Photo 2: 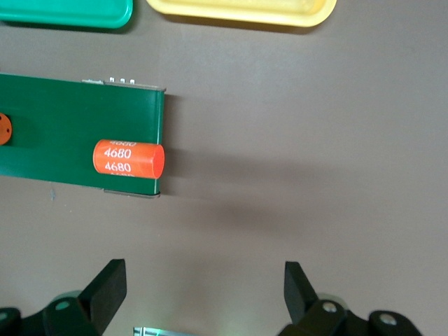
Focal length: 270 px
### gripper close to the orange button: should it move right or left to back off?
Right.

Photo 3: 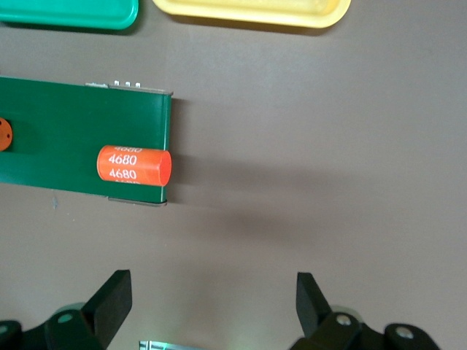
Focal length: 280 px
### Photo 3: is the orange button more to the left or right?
Left.

